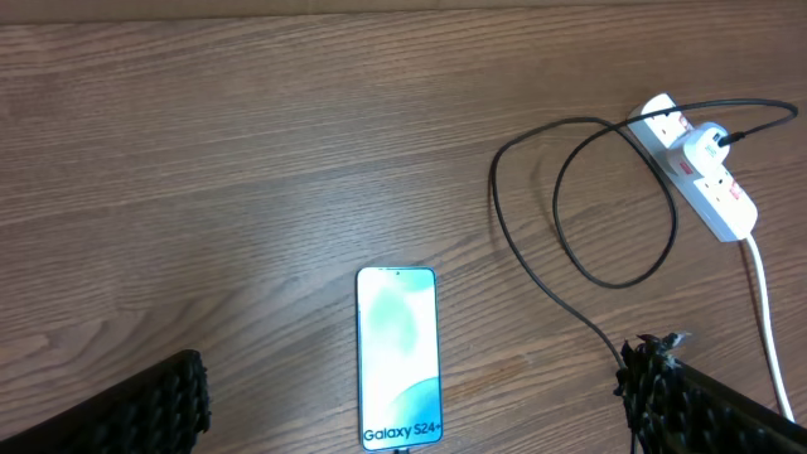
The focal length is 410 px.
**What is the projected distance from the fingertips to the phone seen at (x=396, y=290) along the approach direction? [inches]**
9.6 in in the pointing direction.

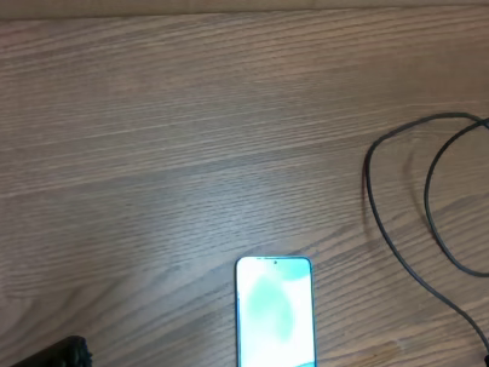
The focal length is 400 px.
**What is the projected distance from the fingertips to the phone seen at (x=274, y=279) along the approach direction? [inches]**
9.6 in in the pointing direction.

